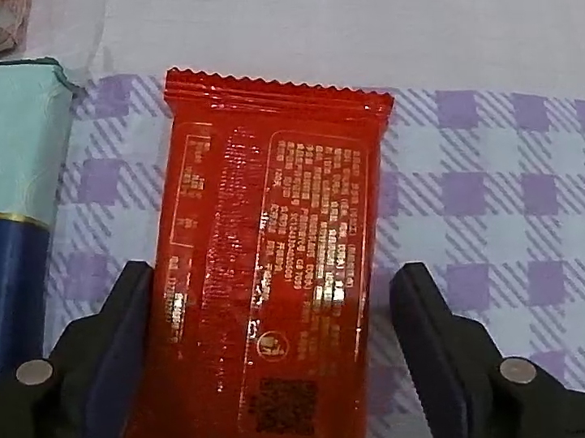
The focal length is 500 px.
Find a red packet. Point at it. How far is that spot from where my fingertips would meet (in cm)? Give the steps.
Where the fingertips would meet: pixel (280, 287), depth ~ 12.9 cm
Red packet: pixel (248, 410), depth ~ 9.4 cm
Forward = object depth - fingertip depth = 9.4 - 12.9 = -3.5 cm
Right of the fingertips ~ -0.7 cm
Down from the fingertips ~ 1.8 cm
Distance = sqrt(forward**2 + right**2 + down**2) = sqrt((-3.5)**2 + (-0.7)**2 + 1.8**2) = 4.0 cm
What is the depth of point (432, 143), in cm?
13.5
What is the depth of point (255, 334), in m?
0.100
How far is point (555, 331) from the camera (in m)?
0.115
